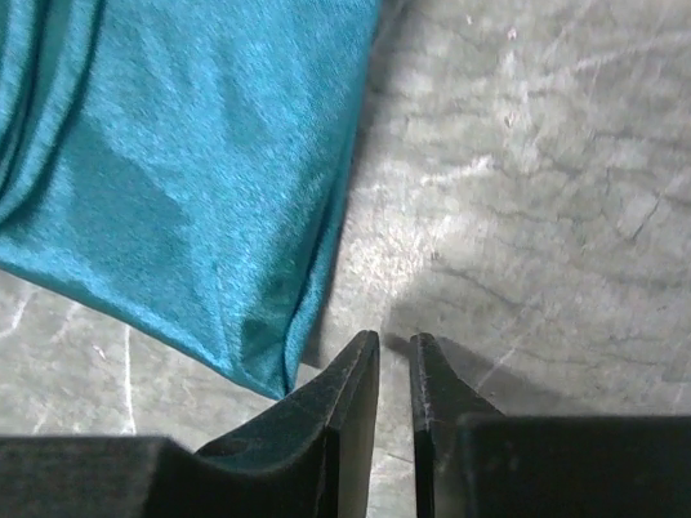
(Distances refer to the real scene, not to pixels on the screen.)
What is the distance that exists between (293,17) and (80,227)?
0.097 m

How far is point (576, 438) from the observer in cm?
3.2

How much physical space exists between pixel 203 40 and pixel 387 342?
3.67 inches

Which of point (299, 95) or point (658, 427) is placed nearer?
point (658, 427)

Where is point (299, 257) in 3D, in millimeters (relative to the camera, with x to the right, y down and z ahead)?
(-12, 0, 157)

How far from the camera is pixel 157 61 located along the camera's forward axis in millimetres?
159

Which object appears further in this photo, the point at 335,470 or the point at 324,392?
the point at 324,392

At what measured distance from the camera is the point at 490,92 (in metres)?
0.128

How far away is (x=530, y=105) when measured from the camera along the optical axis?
4.92 inches

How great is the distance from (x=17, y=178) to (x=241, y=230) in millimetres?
80

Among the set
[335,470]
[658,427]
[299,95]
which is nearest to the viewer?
[658,427]

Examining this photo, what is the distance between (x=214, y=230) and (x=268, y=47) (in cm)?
5.3

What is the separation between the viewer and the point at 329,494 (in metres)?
0.073

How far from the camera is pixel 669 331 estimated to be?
12.5cm

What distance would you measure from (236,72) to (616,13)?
0.092 m

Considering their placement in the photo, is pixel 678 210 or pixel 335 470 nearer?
pixel 335 470

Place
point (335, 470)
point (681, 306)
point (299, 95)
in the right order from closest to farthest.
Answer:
point (335, 470), point (681, 306), point (299, 95)

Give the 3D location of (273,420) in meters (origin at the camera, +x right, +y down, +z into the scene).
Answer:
(-0.011, 0.025, 0.088)

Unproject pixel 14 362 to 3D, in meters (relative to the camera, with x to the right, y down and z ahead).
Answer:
(-0.122, 0.039, 0.223)

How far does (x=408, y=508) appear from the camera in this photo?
0.170m

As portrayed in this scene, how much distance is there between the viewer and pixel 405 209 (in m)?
0.144

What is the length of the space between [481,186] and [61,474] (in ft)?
0.380

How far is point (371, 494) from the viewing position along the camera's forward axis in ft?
0.571
